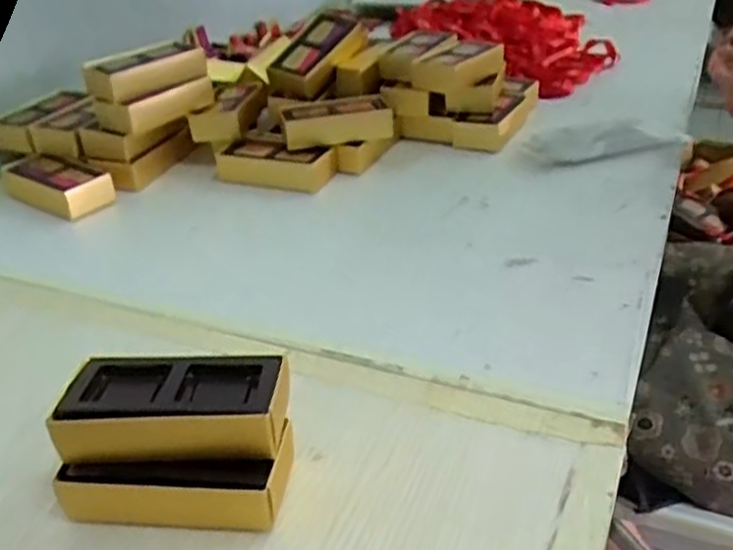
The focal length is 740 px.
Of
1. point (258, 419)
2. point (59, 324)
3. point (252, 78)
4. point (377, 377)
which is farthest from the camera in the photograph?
point (252, 78)

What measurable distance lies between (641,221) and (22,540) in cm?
54.4

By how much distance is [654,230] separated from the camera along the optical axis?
2.134 ft

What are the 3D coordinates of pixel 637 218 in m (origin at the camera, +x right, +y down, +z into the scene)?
(0.247, -0.052, 0.673)

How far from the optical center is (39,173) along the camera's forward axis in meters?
0.751

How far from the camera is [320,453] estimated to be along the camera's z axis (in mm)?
438

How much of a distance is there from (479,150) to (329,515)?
512 millimetres

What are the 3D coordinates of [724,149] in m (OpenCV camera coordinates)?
(0.740, -0.259, 1.525)

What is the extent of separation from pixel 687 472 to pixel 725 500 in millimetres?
46

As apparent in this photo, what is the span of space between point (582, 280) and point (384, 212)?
0.214m

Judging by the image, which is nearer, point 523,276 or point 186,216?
point 523,276

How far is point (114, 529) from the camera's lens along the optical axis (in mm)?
397

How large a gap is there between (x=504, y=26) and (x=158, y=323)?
757 millimetres

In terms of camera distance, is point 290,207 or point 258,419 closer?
point 258,419

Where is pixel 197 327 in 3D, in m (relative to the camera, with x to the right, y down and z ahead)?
(-0.127, 0.039, 0.551)

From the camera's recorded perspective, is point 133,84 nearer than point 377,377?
No

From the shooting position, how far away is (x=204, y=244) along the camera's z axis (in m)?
0.732

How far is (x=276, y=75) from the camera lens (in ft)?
2.645

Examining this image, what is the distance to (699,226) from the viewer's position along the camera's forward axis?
123.1 cm

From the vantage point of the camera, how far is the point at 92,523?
0.399 m

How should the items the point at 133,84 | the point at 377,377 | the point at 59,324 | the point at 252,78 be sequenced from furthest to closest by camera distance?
the point at 252,78
the point at 133,84
the point at 59,324
the point at 377,377

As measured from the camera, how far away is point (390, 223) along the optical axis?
0.713 metres

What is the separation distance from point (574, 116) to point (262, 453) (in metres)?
0.671
